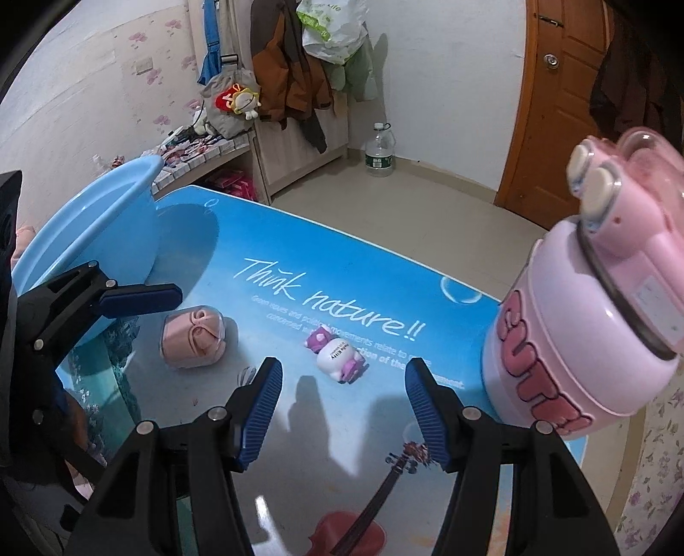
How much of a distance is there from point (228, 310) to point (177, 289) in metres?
0.049

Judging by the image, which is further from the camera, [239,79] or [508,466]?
[239,79]

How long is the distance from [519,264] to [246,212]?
110.2 cm

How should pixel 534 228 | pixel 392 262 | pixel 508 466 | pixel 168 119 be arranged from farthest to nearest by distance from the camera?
pixel 534 228
pixel 168 119
pixel 392 262
pixel 508 466

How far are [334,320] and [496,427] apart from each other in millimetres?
125

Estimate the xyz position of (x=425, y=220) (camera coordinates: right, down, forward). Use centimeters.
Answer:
(37.9, -33.4, 113.4)

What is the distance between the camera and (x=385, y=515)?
95 mm

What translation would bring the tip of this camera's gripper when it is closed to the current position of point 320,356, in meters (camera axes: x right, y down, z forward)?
(-0.014, -0.001, 0.013)

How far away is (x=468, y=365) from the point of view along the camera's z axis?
148 mm

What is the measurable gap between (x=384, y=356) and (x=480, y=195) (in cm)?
142.8

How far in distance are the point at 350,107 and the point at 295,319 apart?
5.359ft

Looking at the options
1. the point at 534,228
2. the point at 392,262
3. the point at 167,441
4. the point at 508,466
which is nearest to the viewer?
the point at 167,441

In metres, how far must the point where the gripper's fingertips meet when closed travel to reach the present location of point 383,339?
0.043

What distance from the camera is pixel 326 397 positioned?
0.140 metres

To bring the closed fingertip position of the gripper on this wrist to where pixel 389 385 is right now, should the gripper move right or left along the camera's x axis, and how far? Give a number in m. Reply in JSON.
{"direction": "right", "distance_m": 0.026}

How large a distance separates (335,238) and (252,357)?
0.126m

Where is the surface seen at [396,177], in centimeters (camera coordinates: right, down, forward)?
(31.1, -67.1, 139.3)

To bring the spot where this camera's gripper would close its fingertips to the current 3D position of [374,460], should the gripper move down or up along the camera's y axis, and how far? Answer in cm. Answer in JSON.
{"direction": "down", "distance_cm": 5.1}

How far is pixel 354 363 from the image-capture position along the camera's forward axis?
0.454 feet

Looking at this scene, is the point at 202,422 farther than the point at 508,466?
No

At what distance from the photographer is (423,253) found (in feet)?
3.295

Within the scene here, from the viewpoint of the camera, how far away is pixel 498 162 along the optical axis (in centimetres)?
105.5

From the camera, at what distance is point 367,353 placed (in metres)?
0.157

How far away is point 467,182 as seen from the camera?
4.066ft

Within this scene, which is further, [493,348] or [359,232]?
[359,232]

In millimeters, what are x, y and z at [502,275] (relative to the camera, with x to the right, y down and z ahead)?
(640, -73, 910)

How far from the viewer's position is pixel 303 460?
116mm
